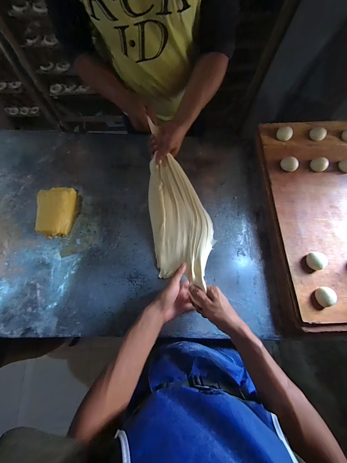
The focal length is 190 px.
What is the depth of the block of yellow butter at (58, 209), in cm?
55.4
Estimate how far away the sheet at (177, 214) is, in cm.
53.7
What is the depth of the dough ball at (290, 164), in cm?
56.7
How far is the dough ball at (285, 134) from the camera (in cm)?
59.7
